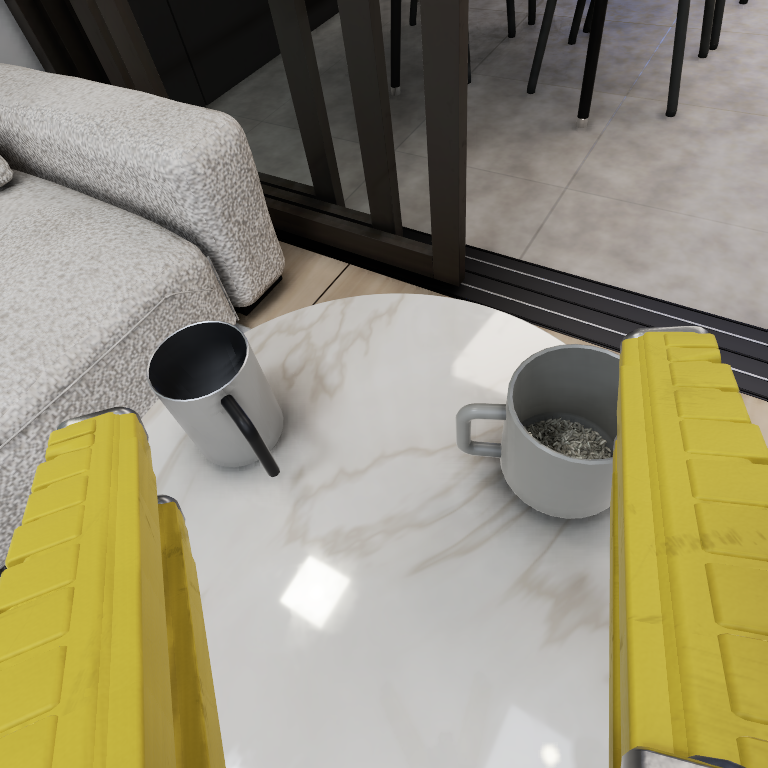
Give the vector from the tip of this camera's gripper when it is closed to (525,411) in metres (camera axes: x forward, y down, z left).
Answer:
(0.342, 0.011, -0.130)

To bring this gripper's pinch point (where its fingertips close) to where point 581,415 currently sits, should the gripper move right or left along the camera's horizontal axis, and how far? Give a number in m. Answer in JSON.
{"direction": "right", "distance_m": 0.184}

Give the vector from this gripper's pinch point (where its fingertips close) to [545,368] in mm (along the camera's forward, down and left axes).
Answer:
(300, -27, -136)

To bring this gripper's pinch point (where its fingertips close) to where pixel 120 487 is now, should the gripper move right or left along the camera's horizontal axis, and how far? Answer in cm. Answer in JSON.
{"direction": "left", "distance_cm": 5.3}

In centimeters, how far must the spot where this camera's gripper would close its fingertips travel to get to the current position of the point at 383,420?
40.5

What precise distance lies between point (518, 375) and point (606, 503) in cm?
12.7

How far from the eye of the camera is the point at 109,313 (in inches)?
41.17

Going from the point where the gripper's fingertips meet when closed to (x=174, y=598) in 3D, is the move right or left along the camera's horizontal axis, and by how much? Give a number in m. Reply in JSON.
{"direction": "left", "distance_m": 0.047}

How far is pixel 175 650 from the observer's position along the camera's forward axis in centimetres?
10.6

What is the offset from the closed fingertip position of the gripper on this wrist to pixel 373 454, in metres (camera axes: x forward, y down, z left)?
(0.381, 0.056, 0.011)

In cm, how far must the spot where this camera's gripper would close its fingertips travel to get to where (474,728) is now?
34.0

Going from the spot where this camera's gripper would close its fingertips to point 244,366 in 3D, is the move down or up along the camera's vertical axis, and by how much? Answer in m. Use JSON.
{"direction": "up", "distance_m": 0.029}

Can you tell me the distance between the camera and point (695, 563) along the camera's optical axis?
0.228ft

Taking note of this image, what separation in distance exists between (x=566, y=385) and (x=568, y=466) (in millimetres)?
114

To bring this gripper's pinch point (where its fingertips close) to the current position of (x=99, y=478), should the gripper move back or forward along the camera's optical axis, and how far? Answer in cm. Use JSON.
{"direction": "back", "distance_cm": 3.8}

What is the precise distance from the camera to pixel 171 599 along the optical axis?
0.388 feet

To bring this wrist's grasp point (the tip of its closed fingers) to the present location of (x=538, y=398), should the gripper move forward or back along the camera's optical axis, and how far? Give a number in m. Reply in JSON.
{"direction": "forward", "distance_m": 0.335}

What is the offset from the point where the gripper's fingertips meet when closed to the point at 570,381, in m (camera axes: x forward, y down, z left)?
(0.317, -0.016, -0.163)

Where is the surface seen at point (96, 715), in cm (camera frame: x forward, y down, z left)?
(6.4, 4.0, 3.5)

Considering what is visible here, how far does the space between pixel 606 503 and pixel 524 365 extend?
131mm
